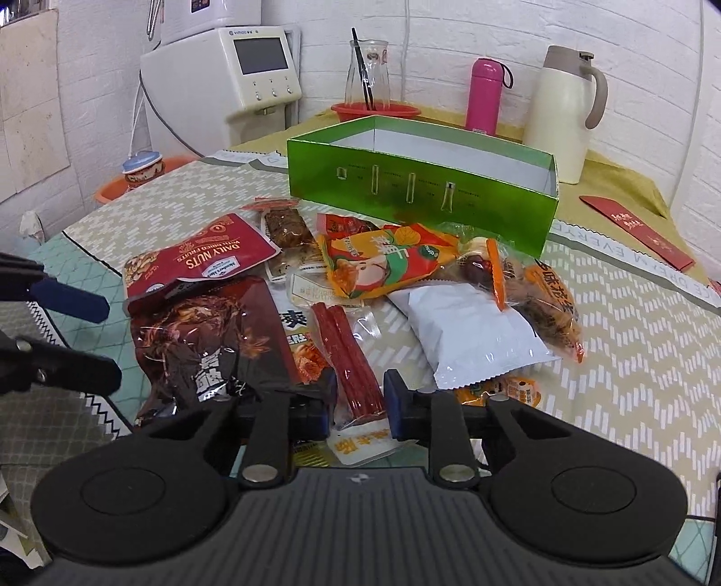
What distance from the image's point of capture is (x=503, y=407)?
0.272 ft

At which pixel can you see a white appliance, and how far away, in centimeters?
(248, 77), 61.3 centimeters

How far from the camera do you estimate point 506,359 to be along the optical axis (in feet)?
0.50

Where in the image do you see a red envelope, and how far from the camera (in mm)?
(640,230), 379 mm

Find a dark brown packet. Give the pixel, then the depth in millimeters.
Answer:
(212, 343), 177 millimeters

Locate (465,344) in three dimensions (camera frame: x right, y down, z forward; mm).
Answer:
(51, 25, 158)

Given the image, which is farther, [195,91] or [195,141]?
[195,141]

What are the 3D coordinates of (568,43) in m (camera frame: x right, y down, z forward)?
(0.417, -0.504, 0.434)

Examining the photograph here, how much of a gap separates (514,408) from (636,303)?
27.2 centimetres

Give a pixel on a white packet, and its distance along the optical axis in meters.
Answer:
[473,334], 0.163 meters

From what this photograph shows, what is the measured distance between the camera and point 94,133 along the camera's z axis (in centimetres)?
69.1

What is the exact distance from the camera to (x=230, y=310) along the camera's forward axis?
0.663 ft

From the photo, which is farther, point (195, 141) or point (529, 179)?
point (195, 141)

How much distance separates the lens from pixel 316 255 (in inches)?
10.03

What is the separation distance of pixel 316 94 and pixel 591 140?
683mm

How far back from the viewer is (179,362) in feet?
0.53

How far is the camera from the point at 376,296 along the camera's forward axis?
0.721 ft

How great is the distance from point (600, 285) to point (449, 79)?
0.58m

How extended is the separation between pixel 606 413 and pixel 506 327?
3.67 inches

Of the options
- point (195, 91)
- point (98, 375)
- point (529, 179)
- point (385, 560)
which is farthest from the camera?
point (195, 91)

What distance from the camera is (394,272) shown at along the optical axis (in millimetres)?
221
